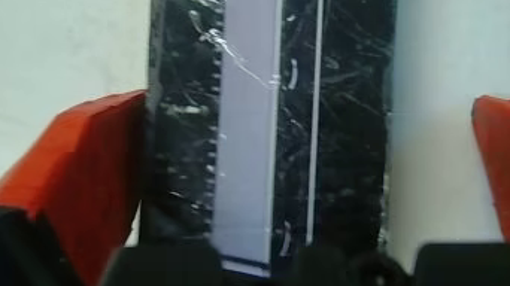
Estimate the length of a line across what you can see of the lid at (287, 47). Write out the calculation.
Real size ~ 5.7 cm
Edges: (151, 41), (391, 52)
Size in the image = sqrt((391 - 151)**2 + (52 - 41)**2) = 240 px
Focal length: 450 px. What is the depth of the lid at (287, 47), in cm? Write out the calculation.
Depth = focal length * real size / size in the image = 450 * 5.7 / 240 = 10.7 cm
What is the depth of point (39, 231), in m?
0.075
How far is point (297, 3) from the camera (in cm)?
10.4
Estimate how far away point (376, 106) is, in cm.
10.4
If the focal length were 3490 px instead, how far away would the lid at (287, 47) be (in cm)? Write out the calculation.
Depth = focal length * real size / size in the image = 3490 * 5.7 / 240 = 82.9 cm
